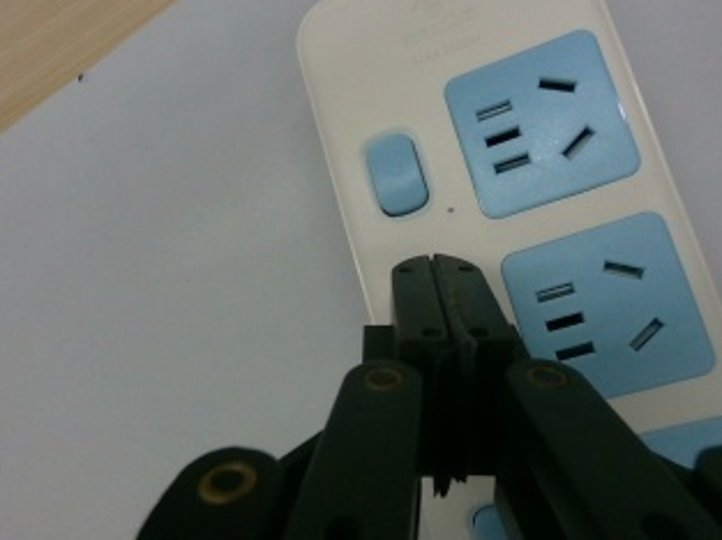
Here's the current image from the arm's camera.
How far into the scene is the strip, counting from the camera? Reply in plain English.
The distance from the camera to the strip comes out to 0.109 metres.
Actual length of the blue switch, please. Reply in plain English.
The longest side of the blue switch is approximately 0.019 metres.
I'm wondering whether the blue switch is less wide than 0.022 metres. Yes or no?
Yes.
